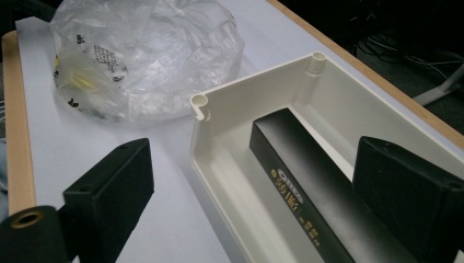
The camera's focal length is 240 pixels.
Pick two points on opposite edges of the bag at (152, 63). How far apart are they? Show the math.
Real span ≈ 25.0 cm
Edges: (56, 63), (240, 63)
Span in pixels = 240 - 56 = 184 px
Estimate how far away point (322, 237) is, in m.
0.218
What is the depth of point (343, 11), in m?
1.548
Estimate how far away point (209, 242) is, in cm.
24.2
